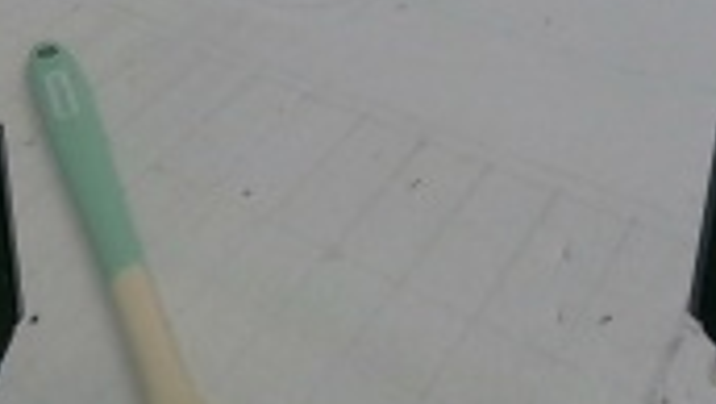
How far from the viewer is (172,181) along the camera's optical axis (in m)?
0.243

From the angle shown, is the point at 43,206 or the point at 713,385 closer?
the point at 713,385

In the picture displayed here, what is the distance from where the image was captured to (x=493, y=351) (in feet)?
0.672

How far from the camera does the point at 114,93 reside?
0.885ft

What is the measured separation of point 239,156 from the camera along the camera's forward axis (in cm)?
25.0

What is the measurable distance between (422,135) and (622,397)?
0.091m

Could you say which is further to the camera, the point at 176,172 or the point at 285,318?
the point at 176,172

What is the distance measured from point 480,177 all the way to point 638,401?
0.072 metres

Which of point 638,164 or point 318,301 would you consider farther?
point 638,164

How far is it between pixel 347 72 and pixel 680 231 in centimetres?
10.4

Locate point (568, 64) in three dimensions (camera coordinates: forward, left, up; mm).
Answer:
(277, -62, 42)

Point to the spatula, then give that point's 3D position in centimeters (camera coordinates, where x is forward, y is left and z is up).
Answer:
(160,372), at (19.9, 4.4, -3.8)

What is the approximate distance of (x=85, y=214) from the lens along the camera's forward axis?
232mm

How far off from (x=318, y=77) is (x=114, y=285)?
0.094m

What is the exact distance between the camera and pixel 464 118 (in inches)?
10.22

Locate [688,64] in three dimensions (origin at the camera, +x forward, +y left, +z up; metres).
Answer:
(0.277, -0.097, 0.041)

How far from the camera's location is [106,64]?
280mm

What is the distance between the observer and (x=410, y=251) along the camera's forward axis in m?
0.225
